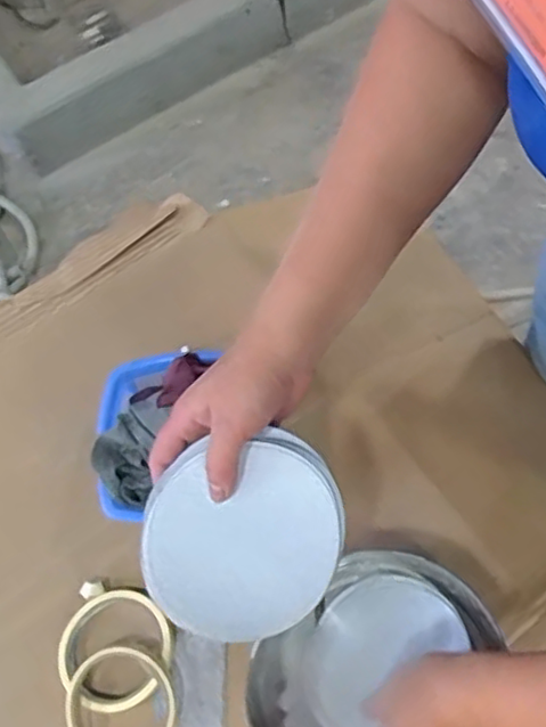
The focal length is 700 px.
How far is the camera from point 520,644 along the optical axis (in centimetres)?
56.4

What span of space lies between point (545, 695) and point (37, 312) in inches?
22.29

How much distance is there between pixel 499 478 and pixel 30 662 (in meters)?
0.452

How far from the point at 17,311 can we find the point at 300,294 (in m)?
0.396

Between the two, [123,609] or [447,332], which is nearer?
[123,609]

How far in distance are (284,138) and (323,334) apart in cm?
115.0

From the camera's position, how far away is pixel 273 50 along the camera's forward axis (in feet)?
5.154

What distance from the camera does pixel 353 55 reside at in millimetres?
1543

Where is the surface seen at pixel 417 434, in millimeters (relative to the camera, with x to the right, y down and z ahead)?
(142, 69, 665)

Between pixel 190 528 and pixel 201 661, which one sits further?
pixel 201 661

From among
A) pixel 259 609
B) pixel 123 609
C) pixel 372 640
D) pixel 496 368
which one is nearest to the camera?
pixel 259 609

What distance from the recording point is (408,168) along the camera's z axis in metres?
0.426

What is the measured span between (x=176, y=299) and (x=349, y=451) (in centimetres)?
24.2

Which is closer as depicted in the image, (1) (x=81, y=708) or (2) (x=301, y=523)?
(2) (x=301, y=523)

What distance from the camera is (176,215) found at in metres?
0.739

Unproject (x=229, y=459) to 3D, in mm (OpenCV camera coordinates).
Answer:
(-25, 60, 436)

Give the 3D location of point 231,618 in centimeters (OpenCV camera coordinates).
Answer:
(-2.4, 16.1, 44.1)

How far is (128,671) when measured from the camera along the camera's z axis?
23.20 inches

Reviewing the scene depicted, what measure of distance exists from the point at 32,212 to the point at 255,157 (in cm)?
48.5

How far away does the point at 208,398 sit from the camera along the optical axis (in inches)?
17.38

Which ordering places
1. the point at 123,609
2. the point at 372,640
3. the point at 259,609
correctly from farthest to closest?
the point at 123,609, the point at 372,640, the point at 259,609

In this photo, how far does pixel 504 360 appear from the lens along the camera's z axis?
2.515ft

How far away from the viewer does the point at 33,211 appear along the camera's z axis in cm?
151.6
